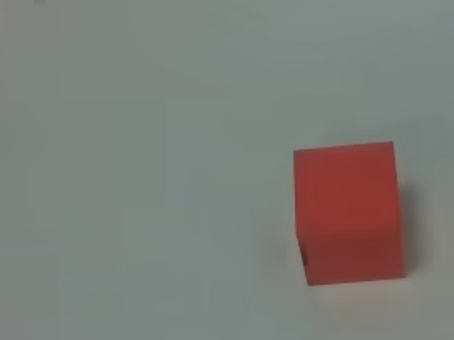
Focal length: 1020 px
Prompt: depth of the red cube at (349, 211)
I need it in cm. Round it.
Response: Approx. 37 cm.

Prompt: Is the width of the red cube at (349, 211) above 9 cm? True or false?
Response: False.

